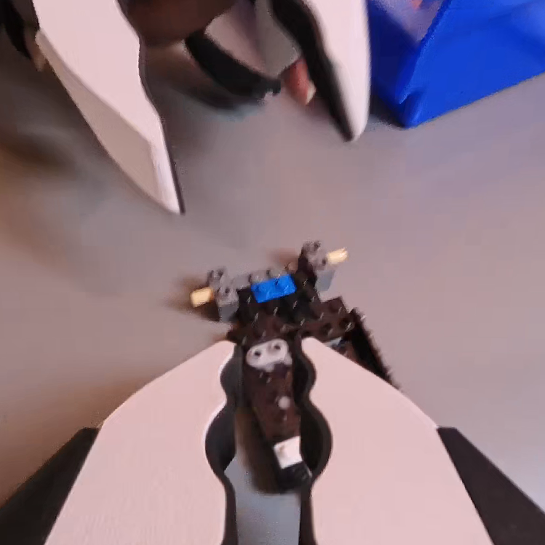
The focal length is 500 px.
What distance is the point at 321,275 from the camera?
0.661 ft

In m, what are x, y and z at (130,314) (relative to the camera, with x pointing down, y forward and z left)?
(0.019, 0.198, 0.057)

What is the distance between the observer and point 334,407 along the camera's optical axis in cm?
9.7

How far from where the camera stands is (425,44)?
0.21 m

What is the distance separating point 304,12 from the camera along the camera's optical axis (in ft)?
0.52

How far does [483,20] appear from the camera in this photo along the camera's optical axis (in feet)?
0.73

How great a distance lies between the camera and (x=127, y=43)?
0.15 m

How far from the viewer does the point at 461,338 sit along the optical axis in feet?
0.66

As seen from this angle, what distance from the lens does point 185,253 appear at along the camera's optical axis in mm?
216

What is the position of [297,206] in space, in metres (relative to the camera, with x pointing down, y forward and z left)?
(-0.025, 0.234, -0.011)

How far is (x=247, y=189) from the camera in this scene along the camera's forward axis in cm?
23.9
